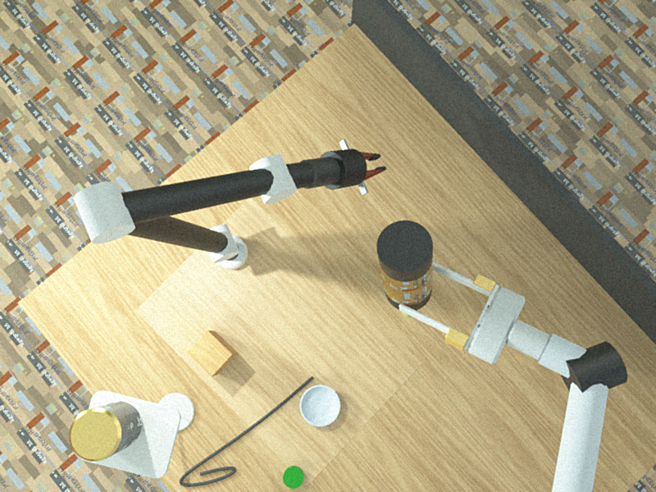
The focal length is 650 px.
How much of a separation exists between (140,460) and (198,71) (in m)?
1.529

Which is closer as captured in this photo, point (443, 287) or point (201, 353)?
point (201, 353)

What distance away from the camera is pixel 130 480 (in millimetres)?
2031

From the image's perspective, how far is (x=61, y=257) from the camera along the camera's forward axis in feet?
6.987

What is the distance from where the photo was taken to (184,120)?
219.4 centimetres

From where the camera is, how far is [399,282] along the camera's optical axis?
90.7 cm

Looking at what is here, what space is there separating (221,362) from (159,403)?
0.595ft

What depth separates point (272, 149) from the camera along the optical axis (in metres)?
1.415

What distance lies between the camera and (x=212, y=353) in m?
1.270

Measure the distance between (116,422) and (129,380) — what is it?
44.4 centimetres

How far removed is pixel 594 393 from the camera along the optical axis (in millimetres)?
894

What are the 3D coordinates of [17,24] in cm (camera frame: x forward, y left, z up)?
(224.3, 107.2, 76.6)

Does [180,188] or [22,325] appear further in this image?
[22,325]

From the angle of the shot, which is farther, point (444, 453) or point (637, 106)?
point (637, 106)

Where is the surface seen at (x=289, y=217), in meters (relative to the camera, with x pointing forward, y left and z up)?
(1.394, 0.084, 0.061)

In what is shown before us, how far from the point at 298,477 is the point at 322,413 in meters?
0.134

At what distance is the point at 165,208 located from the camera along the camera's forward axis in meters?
0.824

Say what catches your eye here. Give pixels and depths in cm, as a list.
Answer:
- bowl (320, 405): 133.4 cm
- can (105, 430): 91.5 cm
- bottle (406, 264): 86.8 cm
